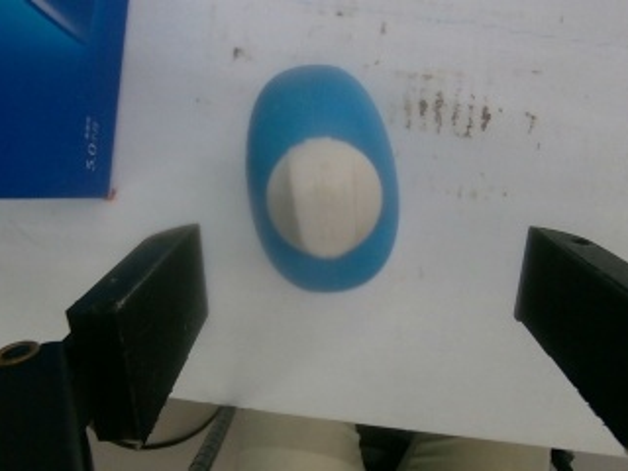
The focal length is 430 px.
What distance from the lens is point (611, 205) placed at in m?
0.304

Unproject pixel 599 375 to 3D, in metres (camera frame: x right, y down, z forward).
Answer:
(0.053, 0.026, 0.078)

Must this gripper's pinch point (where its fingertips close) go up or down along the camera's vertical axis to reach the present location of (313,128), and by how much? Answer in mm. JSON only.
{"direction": "up", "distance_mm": 38}

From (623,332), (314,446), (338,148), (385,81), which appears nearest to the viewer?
(623,332)

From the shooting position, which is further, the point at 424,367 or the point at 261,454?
the point at 261,454

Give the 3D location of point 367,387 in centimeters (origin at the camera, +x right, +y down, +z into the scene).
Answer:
(4.1, 11.5, 32.0)

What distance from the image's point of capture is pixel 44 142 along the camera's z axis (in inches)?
9.01

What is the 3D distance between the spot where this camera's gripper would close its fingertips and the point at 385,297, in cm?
20.7

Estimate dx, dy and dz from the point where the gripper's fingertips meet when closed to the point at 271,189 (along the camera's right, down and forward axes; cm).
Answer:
(-2.3, -2.0, 0.6)

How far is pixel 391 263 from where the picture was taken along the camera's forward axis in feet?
1.017

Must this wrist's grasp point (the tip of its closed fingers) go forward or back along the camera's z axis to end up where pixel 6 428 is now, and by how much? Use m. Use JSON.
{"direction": "back", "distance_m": 0.060}

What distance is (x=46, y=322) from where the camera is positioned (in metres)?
0.319

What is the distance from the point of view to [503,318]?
1.027 feet

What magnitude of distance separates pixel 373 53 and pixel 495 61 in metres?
0.085

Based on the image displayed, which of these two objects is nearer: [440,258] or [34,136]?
[34,136]

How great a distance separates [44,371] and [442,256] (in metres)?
0.280

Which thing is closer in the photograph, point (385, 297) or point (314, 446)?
point (385, 297)

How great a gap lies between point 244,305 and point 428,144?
6.96 inches

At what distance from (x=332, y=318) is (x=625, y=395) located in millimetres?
248

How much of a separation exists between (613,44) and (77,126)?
36.0 centimetres

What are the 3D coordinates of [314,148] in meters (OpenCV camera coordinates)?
(0.000, -0.024, 0.117)

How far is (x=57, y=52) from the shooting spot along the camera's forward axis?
0.749ft

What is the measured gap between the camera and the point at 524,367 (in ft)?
1.039

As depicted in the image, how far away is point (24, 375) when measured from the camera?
0.203ft

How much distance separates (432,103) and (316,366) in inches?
8.21

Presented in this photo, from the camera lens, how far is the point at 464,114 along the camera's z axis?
0.299 m

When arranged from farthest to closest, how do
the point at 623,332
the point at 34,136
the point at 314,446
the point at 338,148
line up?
the point at 314,446
the point at 34,136
the point at 338,148
the point at 623,332
